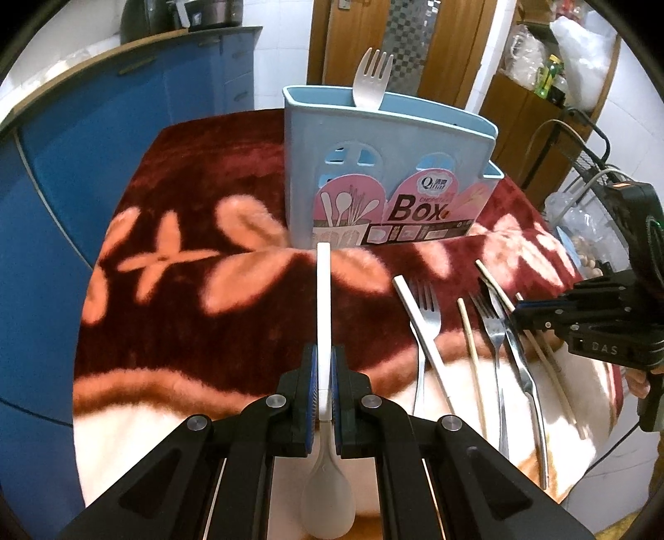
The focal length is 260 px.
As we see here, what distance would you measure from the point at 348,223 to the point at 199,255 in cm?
12.8

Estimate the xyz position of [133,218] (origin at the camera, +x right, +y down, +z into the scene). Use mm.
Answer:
(-198, -67, 201)

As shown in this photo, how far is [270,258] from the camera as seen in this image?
0.609ft

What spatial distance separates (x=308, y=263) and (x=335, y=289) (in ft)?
0.094

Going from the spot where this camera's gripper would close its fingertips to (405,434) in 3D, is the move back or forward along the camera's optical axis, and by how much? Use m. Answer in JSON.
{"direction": "back", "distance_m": 0.068}

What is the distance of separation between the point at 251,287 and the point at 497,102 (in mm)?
1294

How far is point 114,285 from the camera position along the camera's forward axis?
0.161 metres

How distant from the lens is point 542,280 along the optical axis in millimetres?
211

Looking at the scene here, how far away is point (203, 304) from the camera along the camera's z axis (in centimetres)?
16.0

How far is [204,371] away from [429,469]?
0.133 meters

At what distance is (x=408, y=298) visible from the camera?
167 mm

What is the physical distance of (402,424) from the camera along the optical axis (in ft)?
0.220

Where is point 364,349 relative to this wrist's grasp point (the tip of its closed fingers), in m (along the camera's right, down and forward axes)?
(0.024, 0.006, 0.027)

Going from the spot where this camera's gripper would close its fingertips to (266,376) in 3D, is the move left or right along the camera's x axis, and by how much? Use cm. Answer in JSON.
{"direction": "left", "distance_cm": 3.5}

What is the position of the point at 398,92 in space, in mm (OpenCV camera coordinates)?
(343, -921, 937)

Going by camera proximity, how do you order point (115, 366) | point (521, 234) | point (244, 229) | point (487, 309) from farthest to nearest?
point (521, 234), point (244, 229), point (487, 309), point (115, 366)

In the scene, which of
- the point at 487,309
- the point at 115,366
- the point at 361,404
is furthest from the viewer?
the point at 487,309

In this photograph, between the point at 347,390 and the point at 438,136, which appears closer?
the point at 347,390

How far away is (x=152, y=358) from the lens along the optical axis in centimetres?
13.6

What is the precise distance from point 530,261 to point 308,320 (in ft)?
0.845

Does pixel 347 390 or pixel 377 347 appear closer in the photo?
pixel 347 390

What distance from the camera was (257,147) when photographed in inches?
11.07

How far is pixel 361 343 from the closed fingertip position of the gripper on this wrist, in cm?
3.6

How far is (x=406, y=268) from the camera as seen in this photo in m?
0.198

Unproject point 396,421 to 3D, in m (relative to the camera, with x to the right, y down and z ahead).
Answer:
(0.022, 0.042, 0.069)

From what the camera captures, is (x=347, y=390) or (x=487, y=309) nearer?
(x=347, y=390)
